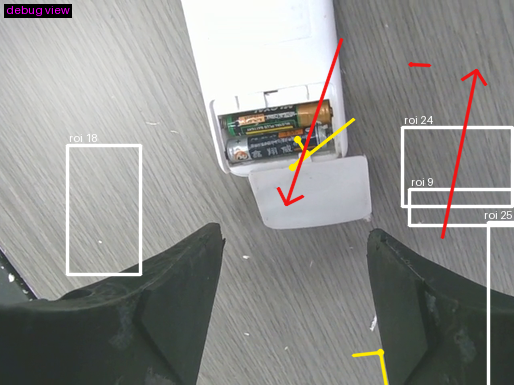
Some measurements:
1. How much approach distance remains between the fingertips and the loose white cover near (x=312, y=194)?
0.013 m
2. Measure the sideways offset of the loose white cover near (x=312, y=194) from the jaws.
0.008 m to the right
